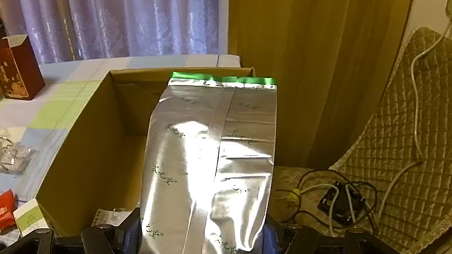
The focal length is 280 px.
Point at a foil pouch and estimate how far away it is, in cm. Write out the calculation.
Pixel: (210, 164)
Opposite edges: (143, 177), (271, 189)
Apparent size = √((271 − 143)² + (189 − 177)²) = 129 px
Physical size ≈ 6.1 cm
Distance = focal length × physical size / apparent size = 280 × 6.1 / 129 = 13.2 cm
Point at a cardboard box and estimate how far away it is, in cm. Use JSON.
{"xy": [76, 157], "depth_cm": 29.5}
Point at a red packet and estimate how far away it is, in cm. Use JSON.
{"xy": [2, 210], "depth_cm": 33.8}
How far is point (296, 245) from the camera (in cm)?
8.1
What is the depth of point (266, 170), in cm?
12.6
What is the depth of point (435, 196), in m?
0.40
